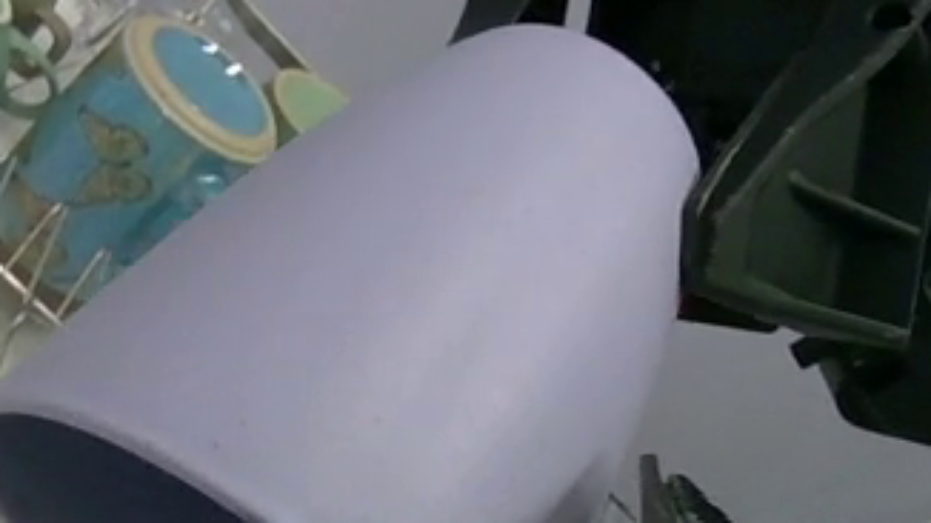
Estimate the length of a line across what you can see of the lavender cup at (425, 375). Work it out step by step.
Physical size ~ 6.7 cm
Edge pixels: (185, 223), (607, 490)
Size in the image = sqrt((607 - 185)**2 + (490 - 223)**2) = 499 px
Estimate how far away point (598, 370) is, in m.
0.15
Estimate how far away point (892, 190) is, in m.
0.23
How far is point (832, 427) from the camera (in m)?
0.86
